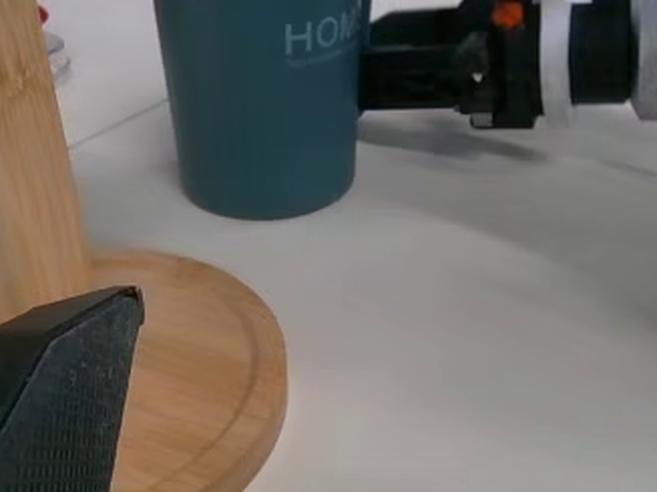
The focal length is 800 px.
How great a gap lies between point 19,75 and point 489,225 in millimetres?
194

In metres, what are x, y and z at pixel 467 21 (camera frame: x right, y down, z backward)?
(0.059, -0.095, -0.336)

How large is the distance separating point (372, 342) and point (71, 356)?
0.604 feet

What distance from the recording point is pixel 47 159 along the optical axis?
0.628ft

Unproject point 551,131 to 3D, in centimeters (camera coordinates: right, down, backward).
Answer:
(11.0, -5.6, -39.1)

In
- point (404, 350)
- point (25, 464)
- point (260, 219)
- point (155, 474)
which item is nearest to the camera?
point (25, 464)

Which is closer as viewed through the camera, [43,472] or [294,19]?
[43,472]

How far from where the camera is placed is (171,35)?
0.296 metres

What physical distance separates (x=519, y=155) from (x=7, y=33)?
0.823 feet

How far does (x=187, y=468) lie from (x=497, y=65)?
214 mm

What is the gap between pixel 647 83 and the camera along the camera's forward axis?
1.052 ft

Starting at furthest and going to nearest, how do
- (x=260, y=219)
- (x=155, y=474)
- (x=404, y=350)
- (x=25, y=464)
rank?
(x=260, y=219)
(x=404, y=350)
(x=155, y=474)
(x=25, y=464)

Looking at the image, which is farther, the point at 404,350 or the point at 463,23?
the point at 463,23

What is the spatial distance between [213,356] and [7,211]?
0.074m

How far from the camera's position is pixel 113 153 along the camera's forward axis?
378 millimetres

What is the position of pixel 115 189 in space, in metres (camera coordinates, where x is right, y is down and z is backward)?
(-0.093, -0.025, -0.350)

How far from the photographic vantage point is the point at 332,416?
231 millimetres

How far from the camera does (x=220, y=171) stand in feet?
1.035

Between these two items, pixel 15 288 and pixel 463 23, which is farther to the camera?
pixel 463 23

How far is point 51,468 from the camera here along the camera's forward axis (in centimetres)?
7.3

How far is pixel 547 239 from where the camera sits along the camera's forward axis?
30.7cm

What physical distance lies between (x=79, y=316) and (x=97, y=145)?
0.320 meters

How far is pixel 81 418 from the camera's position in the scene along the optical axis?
81 millimetres
